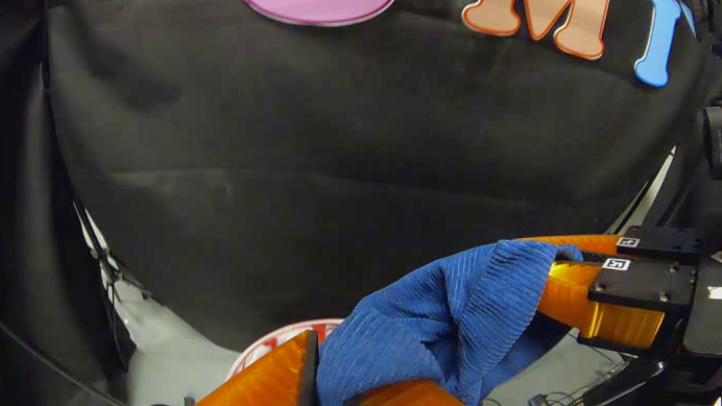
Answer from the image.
Query: What's the length of the vector from the surface at [76, 85] to the surface at [415, 111]? (Unit: inches) Roughly is fine.
Result: 23 inches
Query: Find which of the surface at [415, 111] and the surface at [253, 217] lies farther from the camera.
Result: the surface at [253, 217]
Query: Estimate the distance from the camera to the surface at [151, 100]. (Unit: inches) Roughly is fine.
Result: 17 inches
